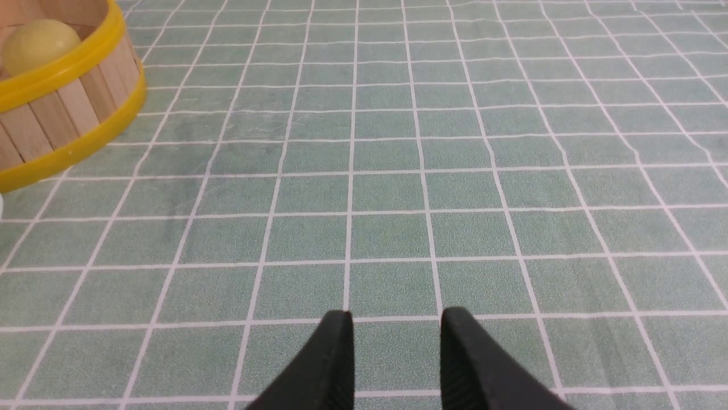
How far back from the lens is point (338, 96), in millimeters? Estimated at 425 mm.
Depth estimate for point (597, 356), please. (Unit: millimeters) Approximately 245 mm.
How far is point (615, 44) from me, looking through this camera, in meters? Maybe 0.476 m.
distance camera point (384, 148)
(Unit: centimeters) 37.1 cm from the camera.
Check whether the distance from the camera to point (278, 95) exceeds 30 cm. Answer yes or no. yes
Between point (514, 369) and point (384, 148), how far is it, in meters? approx 0.294 m
